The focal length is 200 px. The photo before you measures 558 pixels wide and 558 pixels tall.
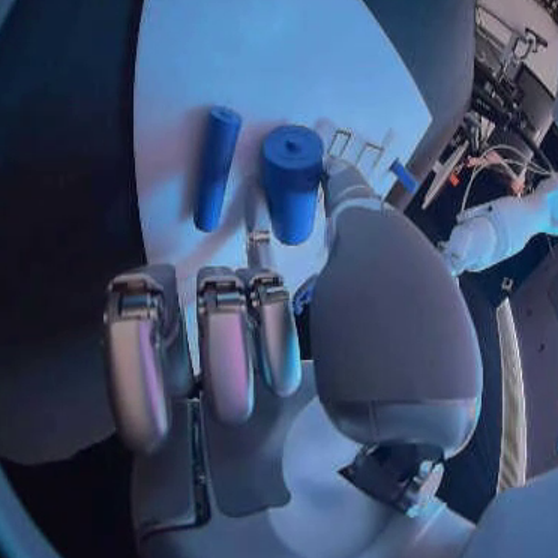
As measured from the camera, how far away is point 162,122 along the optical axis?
6.5 cm

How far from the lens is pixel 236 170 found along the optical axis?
0.106 meters

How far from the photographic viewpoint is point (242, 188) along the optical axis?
119 mm

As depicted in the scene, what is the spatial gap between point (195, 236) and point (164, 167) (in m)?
0.046

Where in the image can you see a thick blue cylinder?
(293, 180)

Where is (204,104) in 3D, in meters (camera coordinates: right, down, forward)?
(-0.034, -0.059, 0.071)

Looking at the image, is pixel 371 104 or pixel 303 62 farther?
pixel 371 104

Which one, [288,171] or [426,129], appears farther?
[426,129]

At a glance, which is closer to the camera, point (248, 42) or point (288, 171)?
point (248, 42)

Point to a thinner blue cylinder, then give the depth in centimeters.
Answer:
(218, 164), 8.0 centimeters

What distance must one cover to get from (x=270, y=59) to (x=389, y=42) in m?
0.104

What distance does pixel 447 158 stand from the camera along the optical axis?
3.784 ft

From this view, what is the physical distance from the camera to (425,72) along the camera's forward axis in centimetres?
13.7

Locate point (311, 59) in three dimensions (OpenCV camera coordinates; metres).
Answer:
(0.015, -0.093, 0.080)

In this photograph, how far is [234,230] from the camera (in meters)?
0.141

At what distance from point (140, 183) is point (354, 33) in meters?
0.135

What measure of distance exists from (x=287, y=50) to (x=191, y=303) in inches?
6.32

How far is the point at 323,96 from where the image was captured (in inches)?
4.03

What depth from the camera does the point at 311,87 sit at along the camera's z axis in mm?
93
